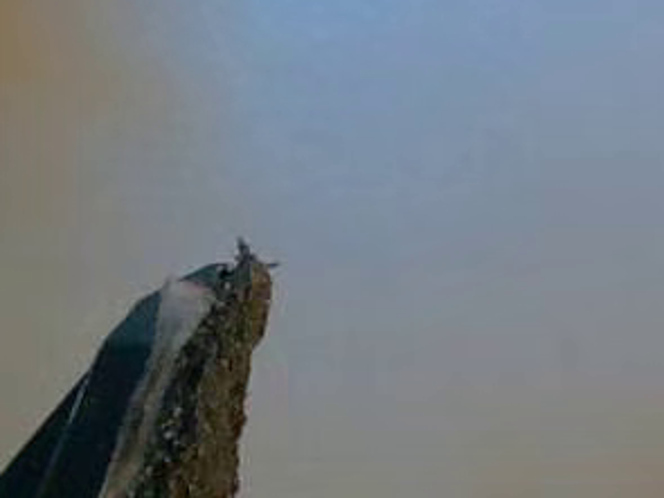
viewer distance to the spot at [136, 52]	0.269 m
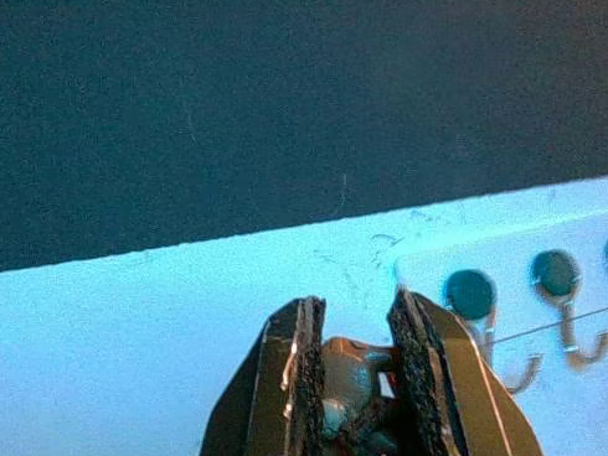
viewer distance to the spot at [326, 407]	0.092 m
